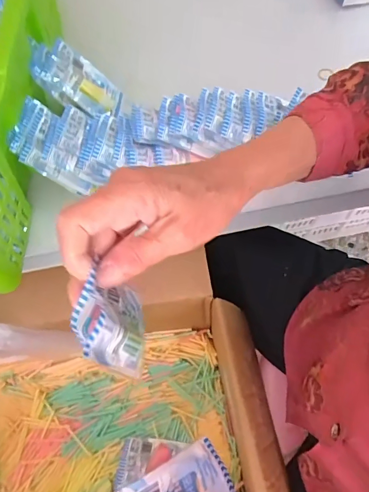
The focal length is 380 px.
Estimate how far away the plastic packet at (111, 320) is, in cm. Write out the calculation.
Endpoints: (95, 262), (95, 362)
True size ~ 6.5 cm
Size in pixels = 362 - 262 = 100 px
Depth = focal length * true size / size in pixels = 380 * 6.5 / 100 = 24.7 cm
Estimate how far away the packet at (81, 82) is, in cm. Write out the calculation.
Endpoints: (31, 44), (117, 115)
True size ~ 13.4 cm
Size in pixels = sqrt((117 - 31)**2 + (115 - 44)**2) = 112 px
Depth = focal length * true size / size in pixels = 380 * 13.4 / 112 = 45.5 cm
